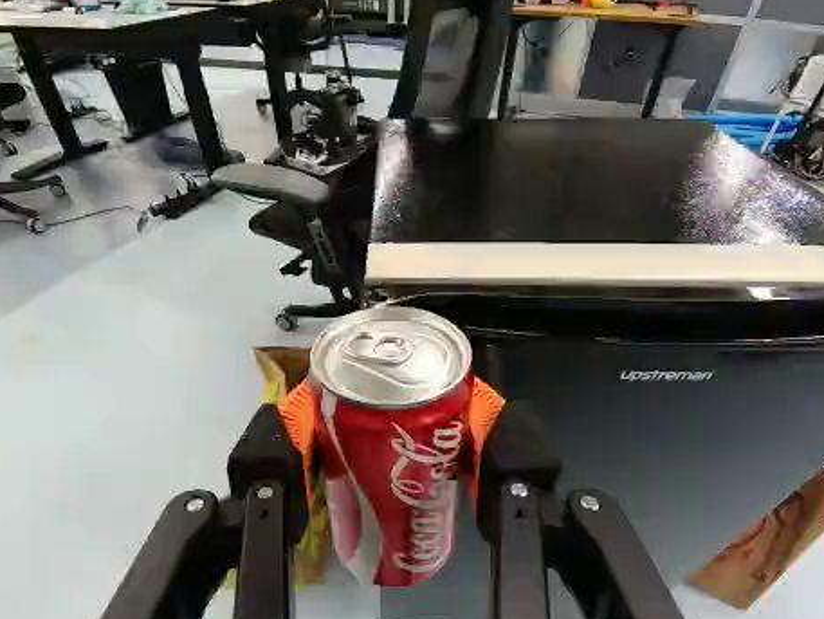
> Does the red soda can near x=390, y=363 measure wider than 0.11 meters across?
no
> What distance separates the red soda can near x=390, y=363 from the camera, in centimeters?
Approximately 14.4 centimeters.
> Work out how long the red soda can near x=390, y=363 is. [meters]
close to 0.115 meters
